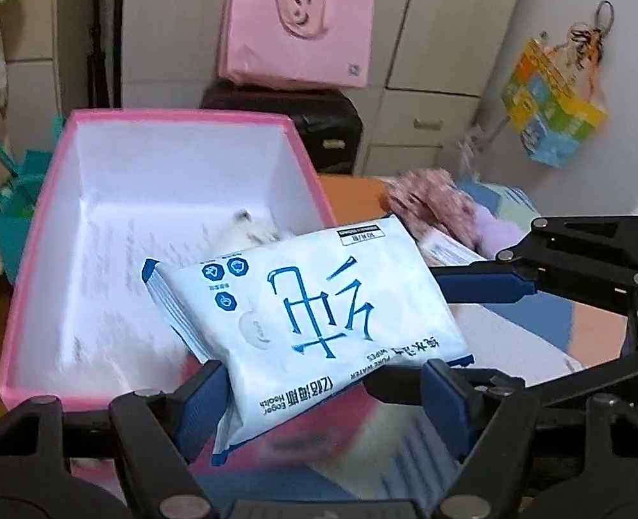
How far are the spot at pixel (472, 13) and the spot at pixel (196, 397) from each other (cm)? I'd say 132.1 centimeters.
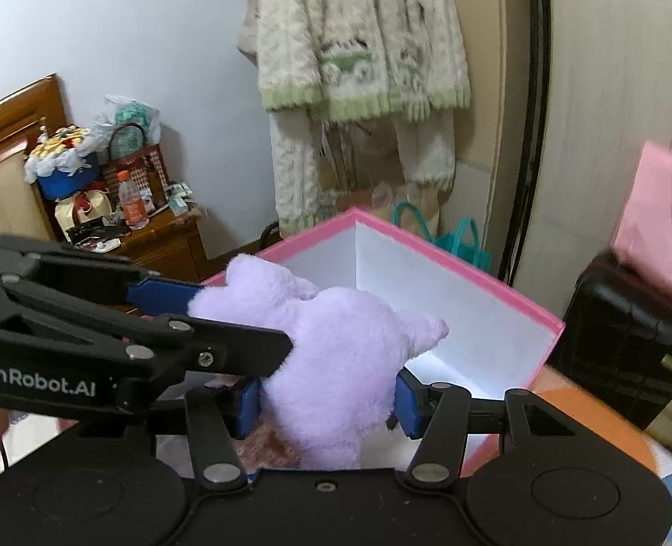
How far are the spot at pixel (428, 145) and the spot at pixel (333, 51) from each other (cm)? I'd say 45.7 centimeters.
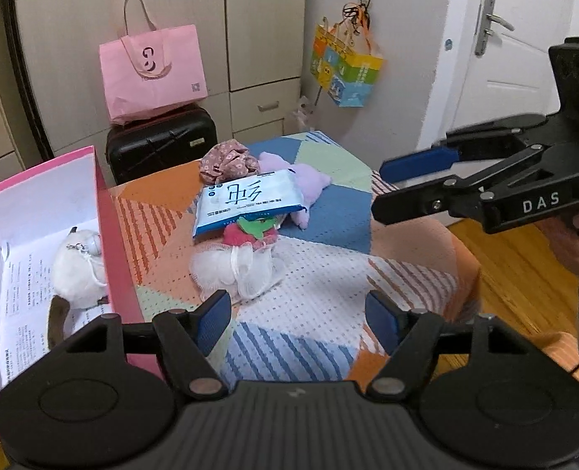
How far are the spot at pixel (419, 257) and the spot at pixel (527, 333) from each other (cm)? I'd say 105.5 centimeters.
